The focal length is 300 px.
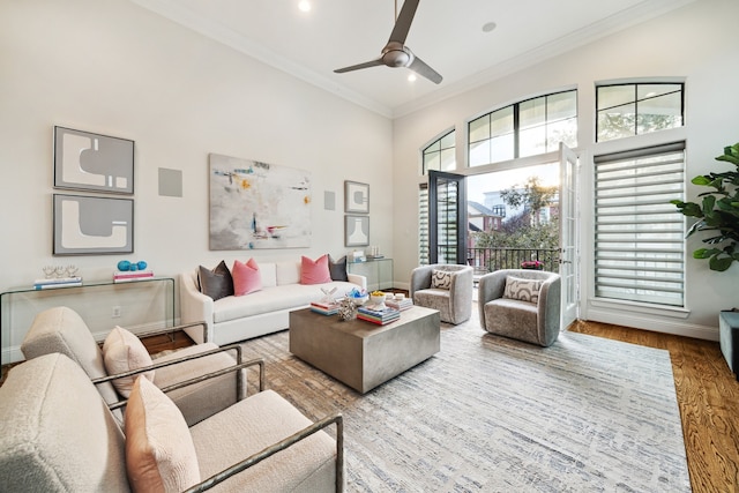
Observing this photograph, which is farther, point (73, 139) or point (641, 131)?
point (641, 131)

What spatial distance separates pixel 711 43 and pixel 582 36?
133 cm

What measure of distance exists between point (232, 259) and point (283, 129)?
219 cm

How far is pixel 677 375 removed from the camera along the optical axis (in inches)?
100.0

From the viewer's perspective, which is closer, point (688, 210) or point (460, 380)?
point (460, 380)

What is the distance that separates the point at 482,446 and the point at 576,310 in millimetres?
3294

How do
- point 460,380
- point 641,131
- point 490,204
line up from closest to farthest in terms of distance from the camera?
1. point 460,380
2. point 641,131
3. point 490,204

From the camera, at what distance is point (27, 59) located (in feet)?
9.40

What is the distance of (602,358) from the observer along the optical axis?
289 cm

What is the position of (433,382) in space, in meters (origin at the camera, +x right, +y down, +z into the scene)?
(0.53, 1.12, 2.45)

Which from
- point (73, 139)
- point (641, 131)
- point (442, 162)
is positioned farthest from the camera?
point (442, 162)

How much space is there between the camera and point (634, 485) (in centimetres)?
147

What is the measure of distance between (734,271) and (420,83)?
493 cm

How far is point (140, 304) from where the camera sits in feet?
11.5

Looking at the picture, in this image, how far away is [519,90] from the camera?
475 centimetres

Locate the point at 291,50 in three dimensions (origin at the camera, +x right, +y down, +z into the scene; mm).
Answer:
(-1169, -2944, 4465)

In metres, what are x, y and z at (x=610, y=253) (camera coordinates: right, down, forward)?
(3.26, 0.09, 4.04)

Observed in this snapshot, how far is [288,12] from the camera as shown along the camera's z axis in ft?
12.1

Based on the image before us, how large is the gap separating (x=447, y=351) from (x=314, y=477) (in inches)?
89.4

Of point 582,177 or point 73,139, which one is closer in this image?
point 73,139

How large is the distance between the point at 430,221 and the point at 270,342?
126 inches

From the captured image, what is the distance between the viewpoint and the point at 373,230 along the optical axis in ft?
20.6

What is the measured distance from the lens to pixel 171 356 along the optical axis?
1829 mm
